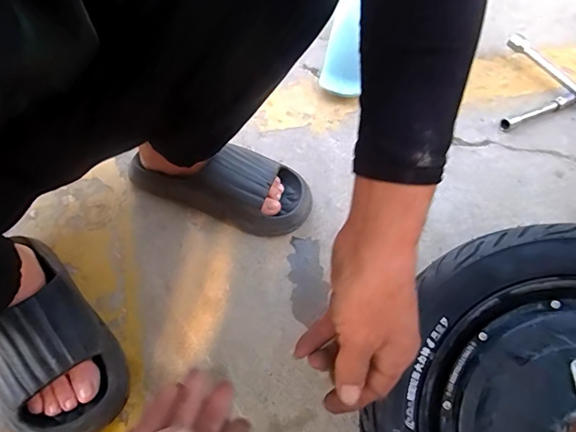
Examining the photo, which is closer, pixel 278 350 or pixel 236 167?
pixel 278 350

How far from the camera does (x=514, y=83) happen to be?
0.837 metres

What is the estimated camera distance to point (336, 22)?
0.751m

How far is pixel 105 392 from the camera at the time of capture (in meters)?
0.453

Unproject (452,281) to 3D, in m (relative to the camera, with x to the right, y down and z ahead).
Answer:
(0.149, 0.059, 0.379)

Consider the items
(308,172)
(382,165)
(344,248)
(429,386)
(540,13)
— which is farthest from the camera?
(540,13)

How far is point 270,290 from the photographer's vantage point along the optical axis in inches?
22.02

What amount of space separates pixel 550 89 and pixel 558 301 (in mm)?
618

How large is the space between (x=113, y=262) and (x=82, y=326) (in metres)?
0.133

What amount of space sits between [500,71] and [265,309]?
0.694 m

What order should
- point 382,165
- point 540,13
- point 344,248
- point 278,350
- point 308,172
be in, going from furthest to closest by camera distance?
point 540,13 → point 308,172 → point 278,350 → point 344,248 → point 382,165

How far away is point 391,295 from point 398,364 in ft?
0.203

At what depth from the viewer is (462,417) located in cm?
35.7

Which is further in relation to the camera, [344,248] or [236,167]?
[236,167]

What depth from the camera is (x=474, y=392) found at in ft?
1.167

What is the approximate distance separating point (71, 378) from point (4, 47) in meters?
0.357

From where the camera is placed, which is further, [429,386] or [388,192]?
[429,386]

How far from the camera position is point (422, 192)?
26.7 cm

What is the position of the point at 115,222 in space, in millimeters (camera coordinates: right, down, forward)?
(-256, 10, 619)

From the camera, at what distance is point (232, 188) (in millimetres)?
583

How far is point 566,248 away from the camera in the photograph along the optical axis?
1.178ft

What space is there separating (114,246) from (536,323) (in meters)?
0.519

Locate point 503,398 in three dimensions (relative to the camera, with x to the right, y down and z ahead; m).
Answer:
(0.179, 0.152, 0.347)
